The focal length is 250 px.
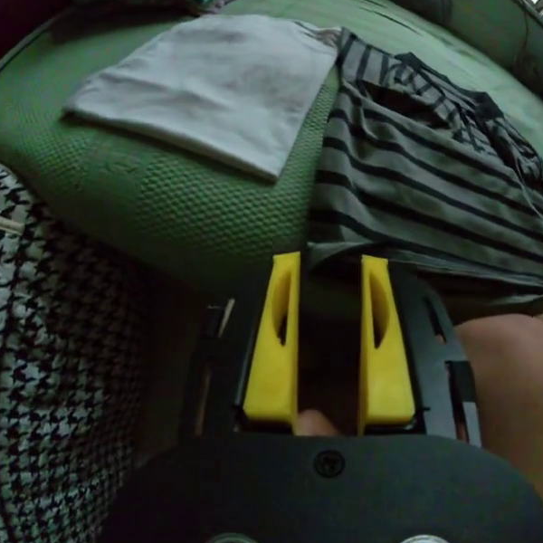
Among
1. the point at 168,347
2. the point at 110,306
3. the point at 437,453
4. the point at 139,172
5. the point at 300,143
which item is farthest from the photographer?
the point at 168,347

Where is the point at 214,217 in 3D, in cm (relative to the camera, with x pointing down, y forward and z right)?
(-4.7, 22.5, -5.2)

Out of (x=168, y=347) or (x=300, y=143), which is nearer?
(x=300, y=143)

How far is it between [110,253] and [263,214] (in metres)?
0.25

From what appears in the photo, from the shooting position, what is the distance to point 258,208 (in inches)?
8.96

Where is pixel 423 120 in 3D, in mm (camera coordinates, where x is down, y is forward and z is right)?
(-222, 281, 207)

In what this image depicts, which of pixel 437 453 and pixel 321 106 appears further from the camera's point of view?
pixel 321 106

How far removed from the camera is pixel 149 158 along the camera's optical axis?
220 millimetres

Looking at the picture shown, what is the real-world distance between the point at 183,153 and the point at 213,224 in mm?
77

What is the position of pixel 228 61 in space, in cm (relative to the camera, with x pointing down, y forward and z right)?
(-27.3, 27.1, -7.3)

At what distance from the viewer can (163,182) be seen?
0.22 metres

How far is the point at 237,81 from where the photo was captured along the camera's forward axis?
0.866 ft

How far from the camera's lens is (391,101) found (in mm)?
269

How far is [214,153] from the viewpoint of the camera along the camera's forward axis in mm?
224

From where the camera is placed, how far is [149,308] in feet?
1.65

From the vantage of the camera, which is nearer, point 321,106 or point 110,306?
point 321,106

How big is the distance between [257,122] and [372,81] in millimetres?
192

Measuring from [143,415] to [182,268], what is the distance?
1.557 ft

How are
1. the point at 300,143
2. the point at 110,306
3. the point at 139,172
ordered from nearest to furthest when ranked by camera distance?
the point at 139,172 < the point at 300,143 < the point at 110,306

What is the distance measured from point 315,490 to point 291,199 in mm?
221

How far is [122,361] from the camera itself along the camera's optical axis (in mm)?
395

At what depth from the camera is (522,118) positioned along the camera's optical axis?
42.0cm

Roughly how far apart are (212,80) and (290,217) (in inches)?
8.16
